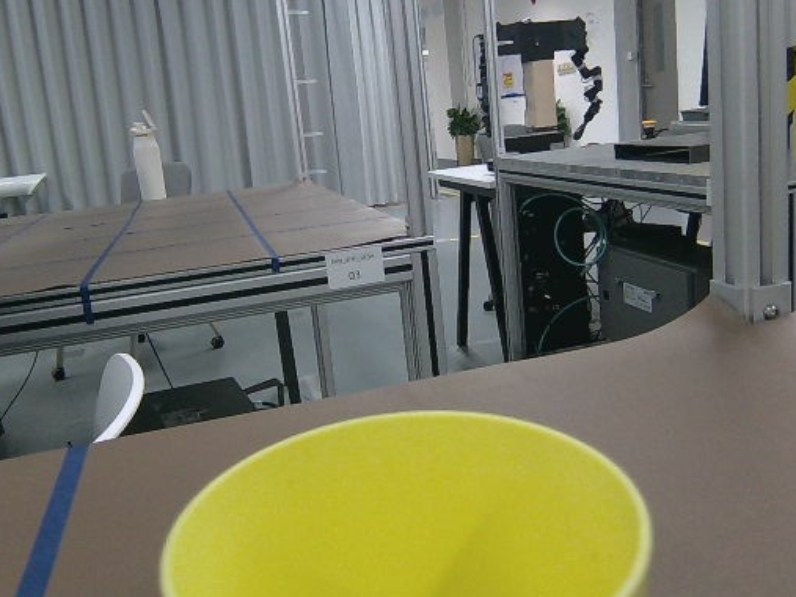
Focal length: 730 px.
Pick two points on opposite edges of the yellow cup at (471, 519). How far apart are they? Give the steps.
Physical span ≈ 7.8 cm
Edges: (178, 519), (647, 519)
Apparent span = 647 − 178 = 469 px
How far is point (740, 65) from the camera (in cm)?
40.0
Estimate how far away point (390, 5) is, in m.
0.999
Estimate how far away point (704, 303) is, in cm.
45.4
